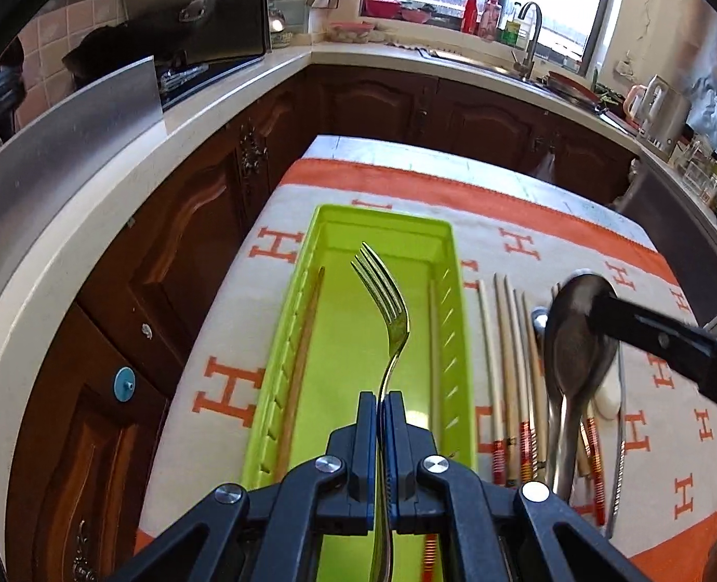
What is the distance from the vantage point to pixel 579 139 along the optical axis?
0.755 m

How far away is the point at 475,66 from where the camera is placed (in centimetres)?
89.9

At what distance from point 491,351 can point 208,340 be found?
0.226m

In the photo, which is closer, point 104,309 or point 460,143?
point 104,309

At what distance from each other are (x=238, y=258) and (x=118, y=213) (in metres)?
0.127

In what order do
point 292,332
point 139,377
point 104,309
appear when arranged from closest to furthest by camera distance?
point 292,332
point 104,309
point 139,377

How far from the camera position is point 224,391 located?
0.669 feet

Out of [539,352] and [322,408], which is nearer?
[322,408]

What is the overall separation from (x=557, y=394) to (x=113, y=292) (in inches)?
14.05

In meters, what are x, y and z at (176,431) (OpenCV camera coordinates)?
(-0.128, 0.094, 0.180)

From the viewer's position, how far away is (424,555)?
14.0cm

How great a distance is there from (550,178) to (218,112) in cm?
95.8

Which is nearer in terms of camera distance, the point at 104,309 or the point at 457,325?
the point at 457,325

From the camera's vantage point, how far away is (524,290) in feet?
0.961

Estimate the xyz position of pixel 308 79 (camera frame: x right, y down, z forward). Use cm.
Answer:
(-14.5, -60.2, 75.5)

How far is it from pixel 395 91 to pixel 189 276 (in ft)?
2.386

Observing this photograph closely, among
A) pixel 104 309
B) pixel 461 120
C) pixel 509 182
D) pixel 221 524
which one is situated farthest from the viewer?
pixel 461 120

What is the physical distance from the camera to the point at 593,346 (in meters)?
0.120

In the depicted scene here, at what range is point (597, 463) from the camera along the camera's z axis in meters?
0.168

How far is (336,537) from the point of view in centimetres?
14.6

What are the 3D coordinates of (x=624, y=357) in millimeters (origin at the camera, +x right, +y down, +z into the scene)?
(283, 63, 248)

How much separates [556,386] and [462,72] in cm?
87.7

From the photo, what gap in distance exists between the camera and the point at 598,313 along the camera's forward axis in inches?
4.61
